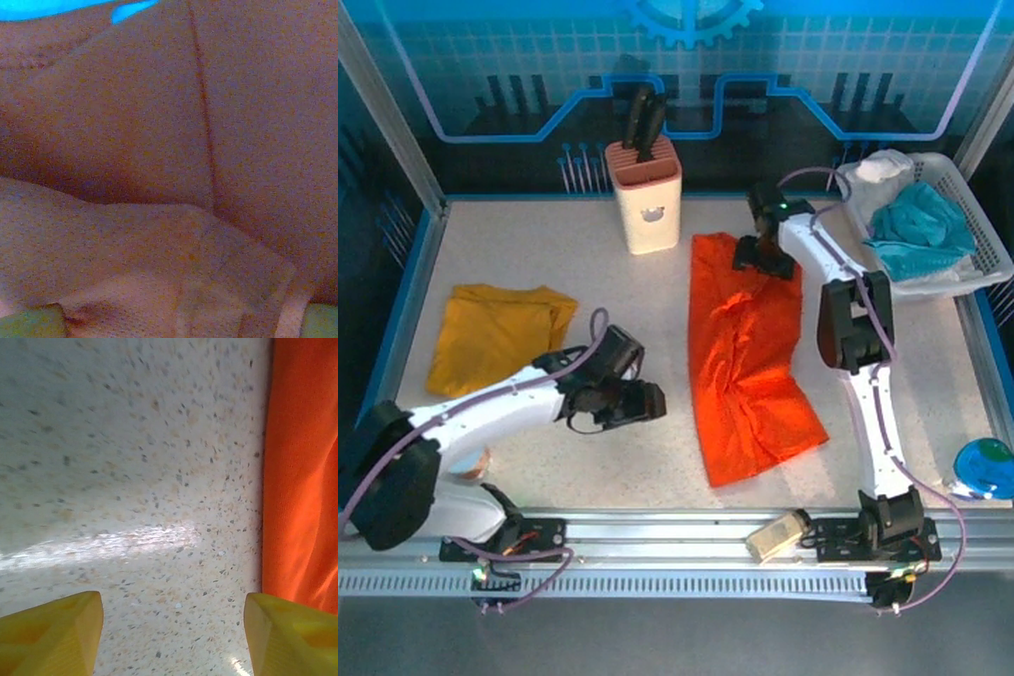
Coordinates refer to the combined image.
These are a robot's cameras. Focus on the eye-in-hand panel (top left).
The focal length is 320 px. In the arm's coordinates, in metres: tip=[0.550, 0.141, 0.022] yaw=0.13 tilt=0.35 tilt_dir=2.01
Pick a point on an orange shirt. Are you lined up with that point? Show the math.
Orange shirt: at (244, 123)
Going straight down, the gripper lands at: (184, 321)
Gap right in the image ≈ 0.017 m
Gap up in the image ≈ 0.055 m
Image right, in the arm's axes = (cos(yaw), sin(yaw)) = (cos(0.13), sin(0.13)) = (0.992, 0.130)
Image up, in the arm's axes = (-sin(yaw), cos(yaw)) = (-0.130, 0.992)
Move = gap right × image right + gap up × image up = 0.017 × (0.992, 0.130) + 0.055 × (-0.130, 0.992) = (0.010, 0.057) m
Target = tip + move = (0.550, 0.141) + (0.010, 0.057) = (0.560, 0.198) m
Distance to move = √(0.010² + 0.057²) = 0.058 m
Lined up (within 0.02 m)? 0.058 ≥ 0.02, so no
